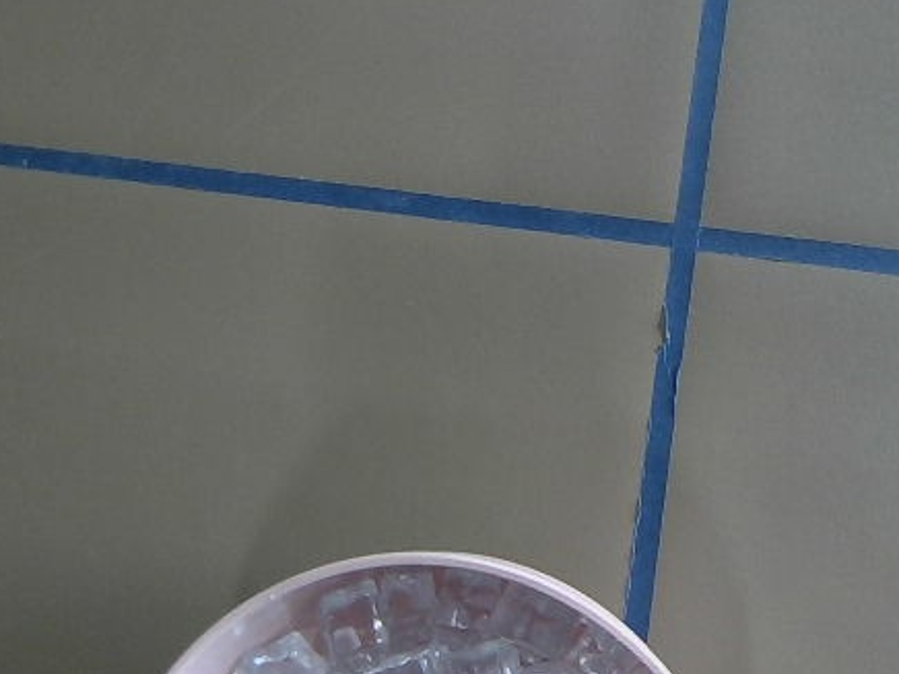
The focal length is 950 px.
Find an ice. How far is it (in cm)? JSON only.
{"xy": [351, 617], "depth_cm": 33.3}
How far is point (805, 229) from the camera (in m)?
0.385
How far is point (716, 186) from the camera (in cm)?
39.0
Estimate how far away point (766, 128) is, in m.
0.391
